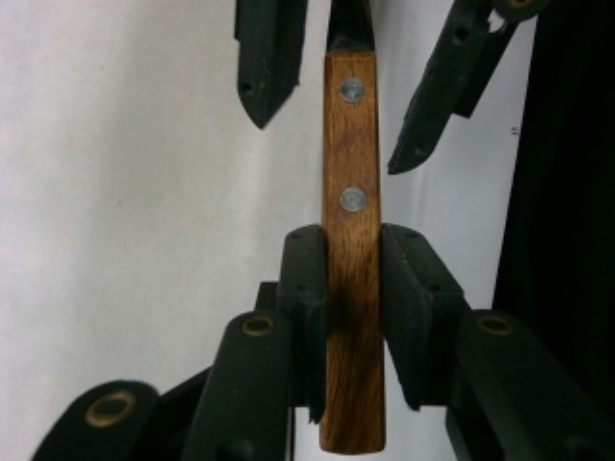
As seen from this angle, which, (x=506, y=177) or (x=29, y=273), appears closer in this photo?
(x=506, y=177)

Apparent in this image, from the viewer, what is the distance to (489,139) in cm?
14.7

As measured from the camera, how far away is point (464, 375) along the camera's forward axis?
6.6 cm

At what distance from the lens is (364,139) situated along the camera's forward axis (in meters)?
0.085

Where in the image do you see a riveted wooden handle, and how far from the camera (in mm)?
[352, 173], 85 mm

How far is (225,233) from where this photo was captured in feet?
0.514

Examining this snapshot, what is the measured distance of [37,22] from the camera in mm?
175

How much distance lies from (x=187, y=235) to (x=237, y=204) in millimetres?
22

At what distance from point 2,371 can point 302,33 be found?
16.8 centimetres

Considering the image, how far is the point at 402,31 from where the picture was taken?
15.4cm

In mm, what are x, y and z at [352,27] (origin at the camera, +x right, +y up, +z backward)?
(10, 44, -90)

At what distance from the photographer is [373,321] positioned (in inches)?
3.29

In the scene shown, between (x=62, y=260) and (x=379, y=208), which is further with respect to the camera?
(x=62, y=260)

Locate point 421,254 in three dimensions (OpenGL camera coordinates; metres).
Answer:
(0.022, -0.005, -0.080)

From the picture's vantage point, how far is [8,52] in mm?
175

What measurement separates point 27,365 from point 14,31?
0.137 meters

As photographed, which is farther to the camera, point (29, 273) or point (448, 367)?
point (29, 273)

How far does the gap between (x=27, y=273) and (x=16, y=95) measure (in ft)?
0.242
